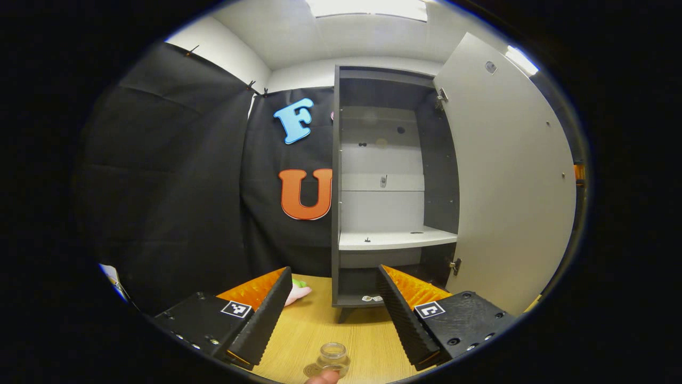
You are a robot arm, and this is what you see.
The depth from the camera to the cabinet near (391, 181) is 631 millimeters.
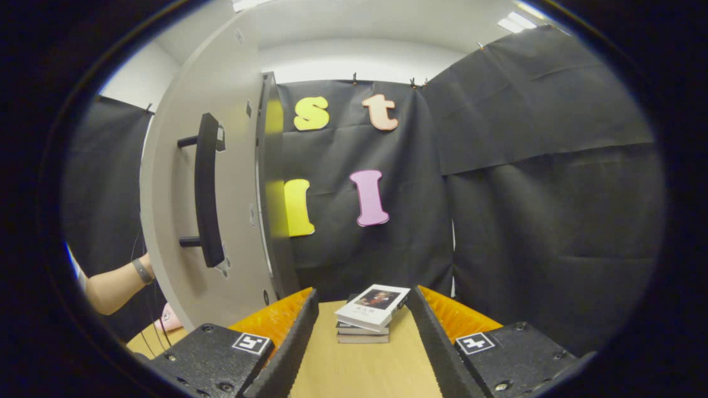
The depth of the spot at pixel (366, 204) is 345 millimeters.
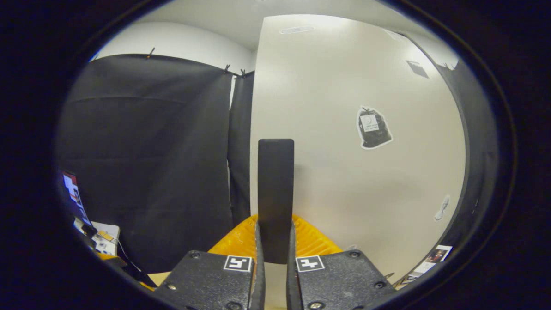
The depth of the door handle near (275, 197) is 114 millimeters.
